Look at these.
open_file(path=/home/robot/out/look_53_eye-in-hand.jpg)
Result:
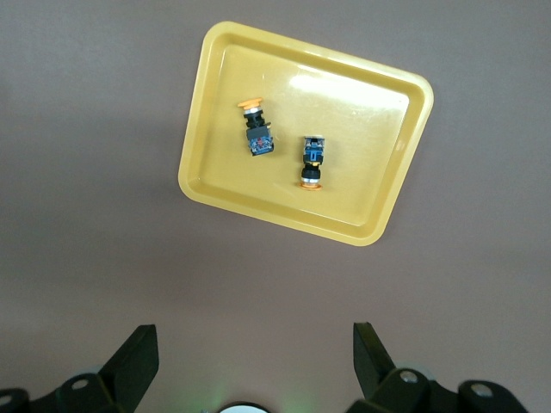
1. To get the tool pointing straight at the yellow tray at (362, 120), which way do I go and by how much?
Right by 14.1 cm, up by 15.2 cm.
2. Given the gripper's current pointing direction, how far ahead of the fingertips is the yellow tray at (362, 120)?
35.4 cm.
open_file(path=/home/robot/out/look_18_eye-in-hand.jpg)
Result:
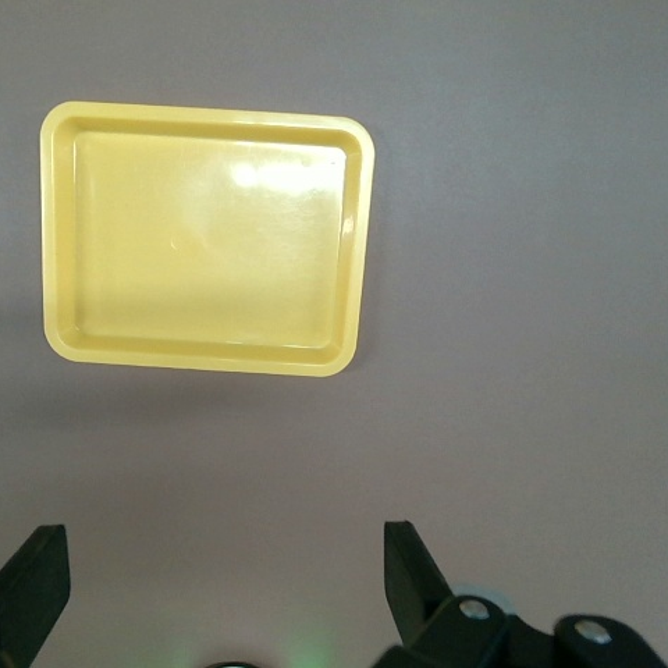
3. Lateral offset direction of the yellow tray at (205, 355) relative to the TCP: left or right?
Left.
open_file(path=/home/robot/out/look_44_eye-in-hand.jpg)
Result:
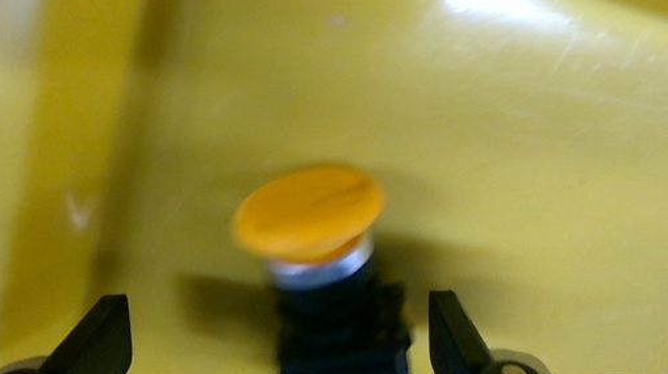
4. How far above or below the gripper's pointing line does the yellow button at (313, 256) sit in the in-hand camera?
Up by 3.1 cm.
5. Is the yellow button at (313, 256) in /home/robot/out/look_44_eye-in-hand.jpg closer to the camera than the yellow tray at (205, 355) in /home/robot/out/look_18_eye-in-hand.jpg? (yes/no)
Yes.
